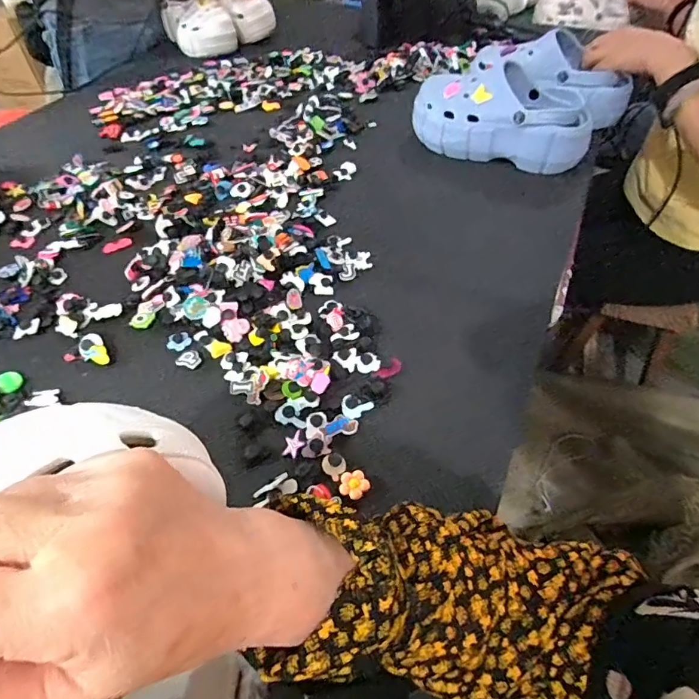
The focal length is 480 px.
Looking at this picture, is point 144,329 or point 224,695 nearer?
point 224,695

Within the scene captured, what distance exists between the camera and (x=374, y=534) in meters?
0.217

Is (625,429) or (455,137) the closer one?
(455,137)

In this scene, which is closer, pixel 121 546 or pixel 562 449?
pixel 121 546

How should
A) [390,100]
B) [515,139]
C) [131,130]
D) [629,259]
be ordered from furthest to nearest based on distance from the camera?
[629,259] > [390,100] > [131,130] > [515,139]

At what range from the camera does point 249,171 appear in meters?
0.691

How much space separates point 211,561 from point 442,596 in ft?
0.410

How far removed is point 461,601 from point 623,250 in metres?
1.508

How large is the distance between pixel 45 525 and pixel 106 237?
21.72 inches

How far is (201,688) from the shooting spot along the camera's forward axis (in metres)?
0.245

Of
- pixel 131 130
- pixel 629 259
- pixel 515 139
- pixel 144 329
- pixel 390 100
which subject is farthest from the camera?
pixel 629 259

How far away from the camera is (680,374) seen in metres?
1.415

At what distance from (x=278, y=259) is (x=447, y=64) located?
0.698 m

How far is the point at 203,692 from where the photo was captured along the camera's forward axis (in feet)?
0.803

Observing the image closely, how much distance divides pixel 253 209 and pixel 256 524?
0.507 m

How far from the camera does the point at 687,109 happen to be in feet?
2.228

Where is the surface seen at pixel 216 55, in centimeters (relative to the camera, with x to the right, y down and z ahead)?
(-29.1, -64.0, 102.9)

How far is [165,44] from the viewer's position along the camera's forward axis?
1129mm

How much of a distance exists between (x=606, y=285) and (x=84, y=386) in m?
1.589

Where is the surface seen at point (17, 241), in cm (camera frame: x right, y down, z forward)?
(-43.1, -14.0, 61.4)

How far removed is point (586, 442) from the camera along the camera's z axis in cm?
100.1

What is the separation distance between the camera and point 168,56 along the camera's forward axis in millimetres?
1138

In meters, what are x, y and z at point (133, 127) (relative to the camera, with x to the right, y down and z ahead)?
(-0.374, -0.383, 0.815)
